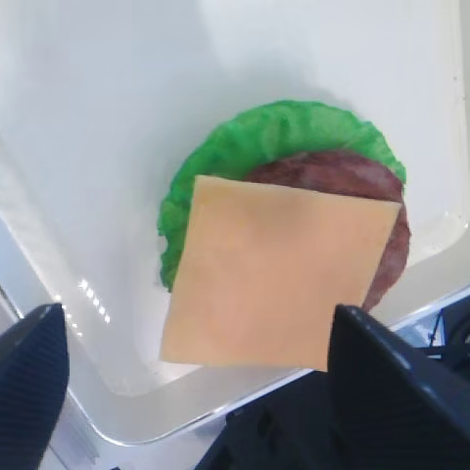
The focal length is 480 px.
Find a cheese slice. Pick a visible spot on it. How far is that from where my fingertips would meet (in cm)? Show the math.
Where the fingertips would meet: pixel (199, 323), depth ≈ 12.1 cm
Cheese slice: pixel (274, 255), depth ≈ 18.4 cm
Ahead = object depth - fingertip depth = 18.4 - 12.1 = 6.3 cm
Right of the fingertips ≈ 2.9 cm
Down from the fingertips ≈ -1.2 cm
Total distance = √(ahead² + right² + down²) = √(6.3² + 2.9² + (-1.2)²) = 7.0 cm
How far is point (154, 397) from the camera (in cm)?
26.8
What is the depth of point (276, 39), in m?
0.20
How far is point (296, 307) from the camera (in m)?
0.20
